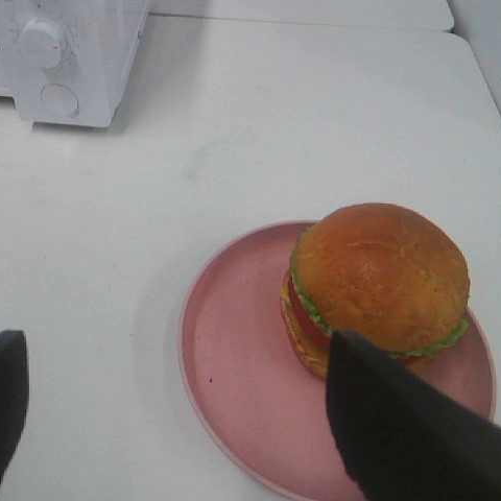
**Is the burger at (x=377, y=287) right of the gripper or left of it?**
I'm going with right.

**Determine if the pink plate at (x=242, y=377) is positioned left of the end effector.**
No.

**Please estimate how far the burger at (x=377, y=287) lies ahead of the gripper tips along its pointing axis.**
152 mm forward.

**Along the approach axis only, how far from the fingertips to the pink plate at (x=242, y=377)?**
About 204 mm.

